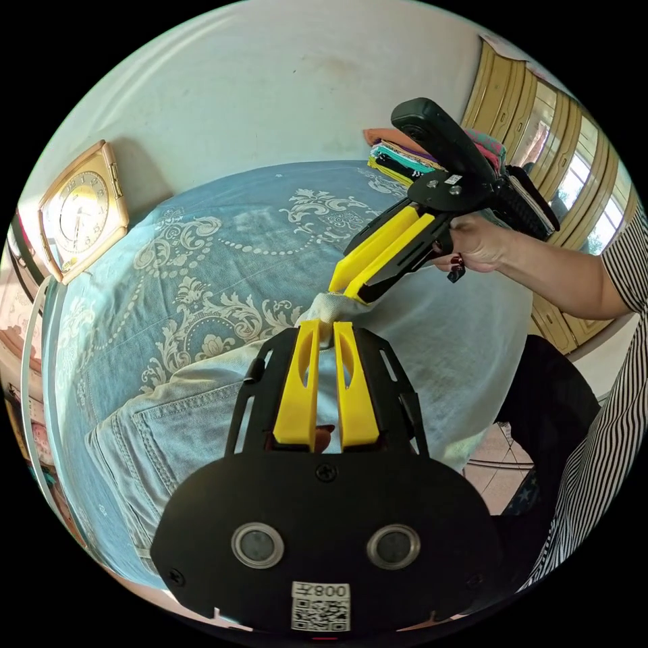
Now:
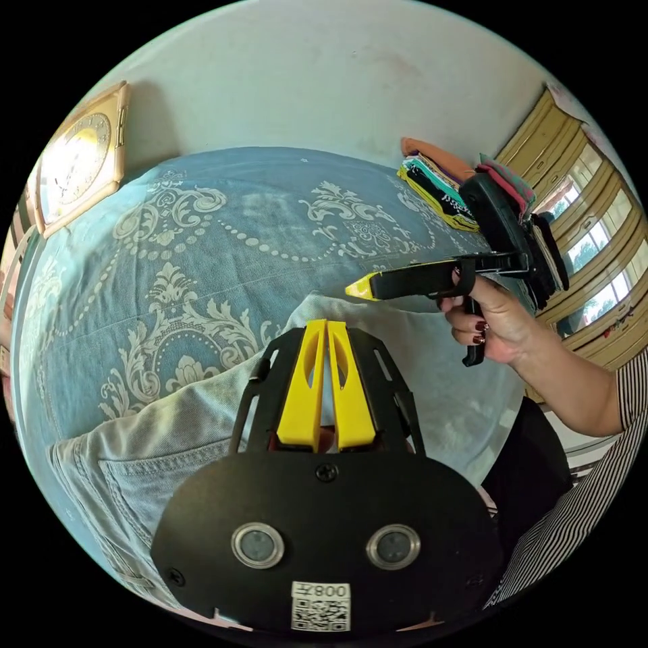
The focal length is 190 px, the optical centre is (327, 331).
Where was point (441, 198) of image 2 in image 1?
[411, 175]
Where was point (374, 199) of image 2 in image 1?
[345, 192]
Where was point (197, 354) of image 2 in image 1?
[217, 332]
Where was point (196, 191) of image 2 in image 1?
[195, 221]
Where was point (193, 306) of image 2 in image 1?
[210, 301]
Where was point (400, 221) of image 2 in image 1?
[372, 204]
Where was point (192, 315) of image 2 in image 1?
[210, 307]
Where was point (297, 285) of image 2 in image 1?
[286, 271]
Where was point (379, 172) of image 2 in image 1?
[349, 167]
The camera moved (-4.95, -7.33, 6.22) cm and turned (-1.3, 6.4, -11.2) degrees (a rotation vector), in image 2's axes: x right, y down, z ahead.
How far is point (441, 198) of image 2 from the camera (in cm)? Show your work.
Same point in image 1: (411, 175)
Lens distortion: too large to triangulate
Depth ≈ 63.2 cm
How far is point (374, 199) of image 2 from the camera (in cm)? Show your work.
Same point in image 1: (345, 192)
Lens distortion: too large to triangulate
Depth ≈ 49.8 cm
